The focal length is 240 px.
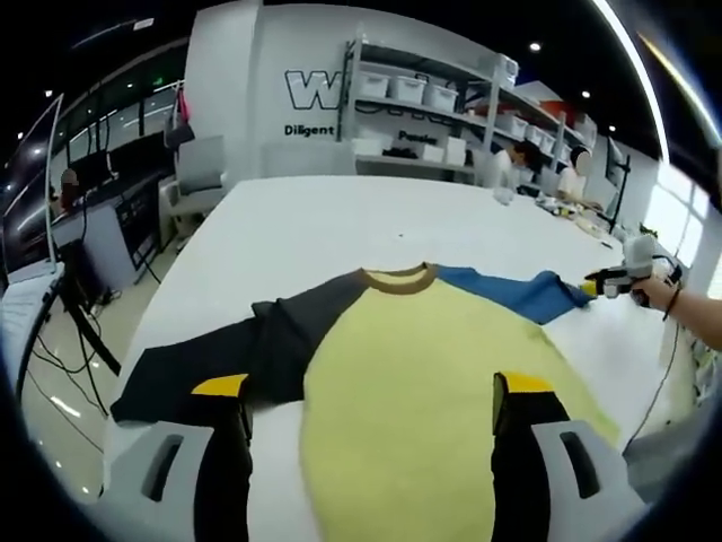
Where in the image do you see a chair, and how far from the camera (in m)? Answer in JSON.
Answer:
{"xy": [199, 172], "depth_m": 1.579}

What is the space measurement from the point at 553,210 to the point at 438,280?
1179 mm

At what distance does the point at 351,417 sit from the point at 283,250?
1.068 ft

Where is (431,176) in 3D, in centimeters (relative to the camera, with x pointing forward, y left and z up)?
(269.5, -79.7, 114.7)

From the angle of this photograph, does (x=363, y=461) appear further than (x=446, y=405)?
No

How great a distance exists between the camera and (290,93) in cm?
187.3

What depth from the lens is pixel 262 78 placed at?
1672 millimetres

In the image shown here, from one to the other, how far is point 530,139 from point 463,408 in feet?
11.20

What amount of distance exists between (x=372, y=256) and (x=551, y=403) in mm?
384

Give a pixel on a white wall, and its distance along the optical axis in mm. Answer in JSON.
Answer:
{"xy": [293, 85], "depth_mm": 1831}

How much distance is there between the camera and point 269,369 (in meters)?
0.22

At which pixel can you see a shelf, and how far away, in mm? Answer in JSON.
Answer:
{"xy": [433, 112], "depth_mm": 1838}

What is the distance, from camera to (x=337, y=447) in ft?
0.54

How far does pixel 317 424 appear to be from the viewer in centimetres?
18.3

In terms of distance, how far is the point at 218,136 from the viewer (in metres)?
1.52

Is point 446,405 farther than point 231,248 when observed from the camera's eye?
No

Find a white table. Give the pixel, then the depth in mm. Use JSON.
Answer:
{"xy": [339, 232], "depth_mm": 507}

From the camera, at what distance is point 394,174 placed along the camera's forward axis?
256.2cm

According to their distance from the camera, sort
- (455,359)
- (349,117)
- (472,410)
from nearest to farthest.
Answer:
(472,410) → (455,359) → (349,117)

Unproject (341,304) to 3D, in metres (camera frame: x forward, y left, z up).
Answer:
(0.320, 0.034, -0.045)

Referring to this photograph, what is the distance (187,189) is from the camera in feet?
5.26
